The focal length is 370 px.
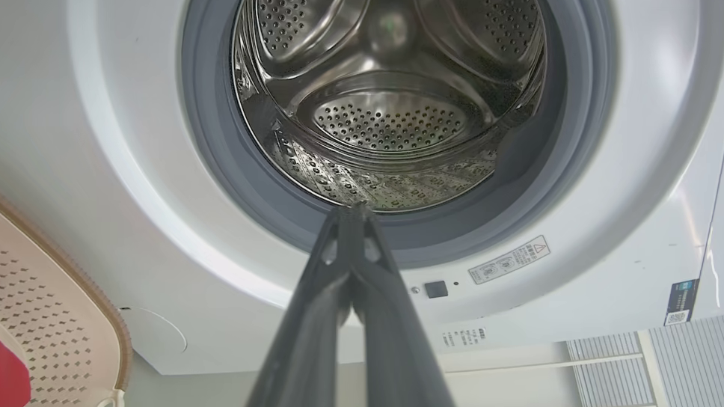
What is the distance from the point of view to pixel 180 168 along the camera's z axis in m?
0.36

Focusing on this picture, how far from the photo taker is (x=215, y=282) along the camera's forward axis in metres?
0.42

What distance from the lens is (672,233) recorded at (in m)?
0.32

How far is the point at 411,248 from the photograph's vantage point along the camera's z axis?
1.271ft

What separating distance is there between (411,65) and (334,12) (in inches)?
6.25

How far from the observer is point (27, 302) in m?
0.38

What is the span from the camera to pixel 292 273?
425mm

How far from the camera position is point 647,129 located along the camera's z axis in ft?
0.94

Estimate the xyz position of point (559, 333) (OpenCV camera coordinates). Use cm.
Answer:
(21.8, 14.3, 40.9)

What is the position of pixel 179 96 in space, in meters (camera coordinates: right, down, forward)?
(-0.160, -0.093, 0.316)

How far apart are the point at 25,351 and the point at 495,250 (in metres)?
0.54

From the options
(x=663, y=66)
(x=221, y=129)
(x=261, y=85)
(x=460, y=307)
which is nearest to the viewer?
(x=663, y=66)

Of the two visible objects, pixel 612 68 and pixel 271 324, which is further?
pixel 271 324

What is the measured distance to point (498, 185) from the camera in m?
0.38

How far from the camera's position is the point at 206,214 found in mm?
388

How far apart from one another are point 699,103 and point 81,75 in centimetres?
48.1

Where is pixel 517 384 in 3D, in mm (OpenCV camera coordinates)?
(1053, 1226, 2517)

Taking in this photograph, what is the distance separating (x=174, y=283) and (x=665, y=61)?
1.668ft

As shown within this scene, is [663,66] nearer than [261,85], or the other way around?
[663,66]

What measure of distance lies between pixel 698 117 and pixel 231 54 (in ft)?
1.33

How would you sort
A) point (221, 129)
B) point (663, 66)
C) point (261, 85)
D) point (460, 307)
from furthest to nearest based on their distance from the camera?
point (261, 85) → point (460, 307) → point (221, 129) → point (663, 66)

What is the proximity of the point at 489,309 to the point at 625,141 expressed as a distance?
0.697ft
